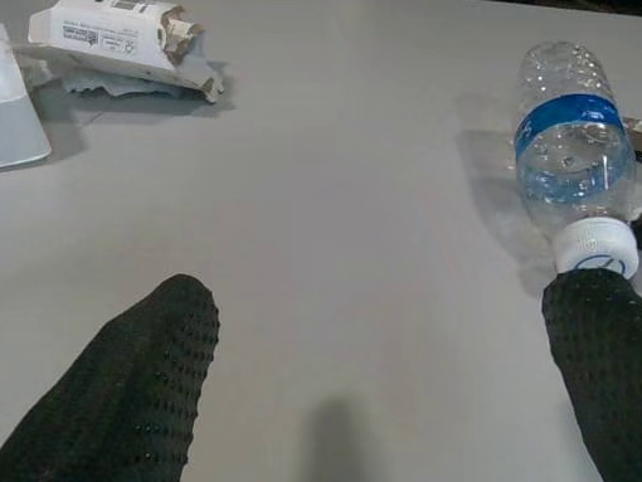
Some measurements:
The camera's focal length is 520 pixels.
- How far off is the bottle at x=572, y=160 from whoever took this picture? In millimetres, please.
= 223
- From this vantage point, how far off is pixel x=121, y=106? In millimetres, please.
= 313
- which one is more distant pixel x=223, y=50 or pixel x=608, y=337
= pixel x=223, y=50
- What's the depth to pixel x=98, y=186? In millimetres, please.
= 245
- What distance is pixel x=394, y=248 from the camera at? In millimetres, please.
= 218
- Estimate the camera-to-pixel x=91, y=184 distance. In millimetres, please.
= 246
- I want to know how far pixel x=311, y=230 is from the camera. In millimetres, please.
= 224
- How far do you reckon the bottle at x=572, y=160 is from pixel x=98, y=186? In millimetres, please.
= 218
